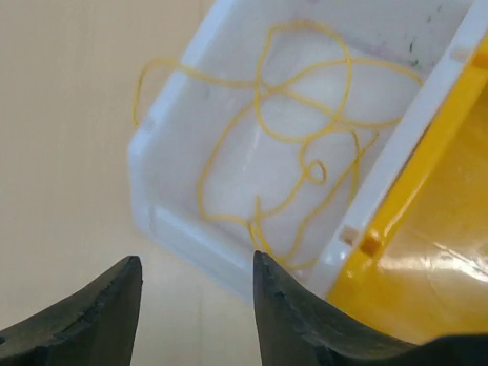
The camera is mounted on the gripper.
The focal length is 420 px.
To push the yellow bin at <448, 260> off the nearer of the photo's left and right edges, which side of it do I poke, right or left?
Answer:
Left.
Would it be wrong to say the part of the yellow bin at <448, 260> is in the right half of the picture?
Answer:
No.
